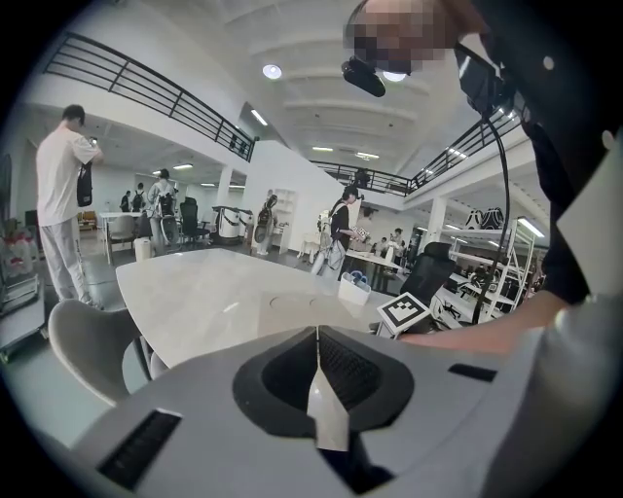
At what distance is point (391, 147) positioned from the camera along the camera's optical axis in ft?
18.760

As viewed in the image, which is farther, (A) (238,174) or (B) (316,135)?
(B) (316,135)

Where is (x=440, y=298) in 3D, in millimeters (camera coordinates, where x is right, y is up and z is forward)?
(2035, -771, 1890)

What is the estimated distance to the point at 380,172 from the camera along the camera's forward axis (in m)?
4.888

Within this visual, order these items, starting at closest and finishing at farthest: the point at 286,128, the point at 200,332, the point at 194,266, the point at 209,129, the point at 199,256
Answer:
the point at 200,332, the point at 194,266, the point at 199,256, the point at 209,129, the point at 286,128

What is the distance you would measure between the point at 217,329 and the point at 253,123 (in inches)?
333.37

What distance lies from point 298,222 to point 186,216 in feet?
9.650

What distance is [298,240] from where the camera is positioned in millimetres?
4491

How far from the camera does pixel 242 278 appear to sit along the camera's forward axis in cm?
57.2

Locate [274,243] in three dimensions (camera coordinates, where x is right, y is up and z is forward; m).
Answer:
(-1.316, 0.234, 4.727)

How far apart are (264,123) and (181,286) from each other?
7481 mm

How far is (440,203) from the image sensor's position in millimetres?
2670

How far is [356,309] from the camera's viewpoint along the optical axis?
516 mm

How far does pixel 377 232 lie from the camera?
5.812 m

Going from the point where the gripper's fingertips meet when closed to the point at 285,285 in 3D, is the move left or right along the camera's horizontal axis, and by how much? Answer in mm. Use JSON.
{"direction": "left", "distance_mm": 132}

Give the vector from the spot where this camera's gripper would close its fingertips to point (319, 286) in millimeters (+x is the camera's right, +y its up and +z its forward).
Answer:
(15, -114, 562)

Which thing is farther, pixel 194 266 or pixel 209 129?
pixel 209 129

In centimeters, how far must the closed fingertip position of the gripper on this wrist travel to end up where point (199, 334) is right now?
33.3

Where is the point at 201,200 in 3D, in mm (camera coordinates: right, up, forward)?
(-6146, 2701, 6527)

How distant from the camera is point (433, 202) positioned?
2875mm

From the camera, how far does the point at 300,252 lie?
4235 mm

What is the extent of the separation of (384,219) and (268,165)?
4.836 meters

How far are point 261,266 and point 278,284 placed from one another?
19.7 centimetres

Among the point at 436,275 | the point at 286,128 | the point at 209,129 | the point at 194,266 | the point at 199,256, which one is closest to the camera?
the point at 194,266

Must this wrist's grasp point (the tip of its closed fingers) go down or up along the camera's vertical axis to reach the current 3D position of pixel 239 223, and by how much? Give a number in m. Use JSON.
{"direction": "up", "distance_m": 0.886}

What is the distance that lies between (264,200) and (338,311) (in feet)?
15.474

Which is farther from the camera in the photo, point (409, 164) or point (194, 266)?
point (409, 164)
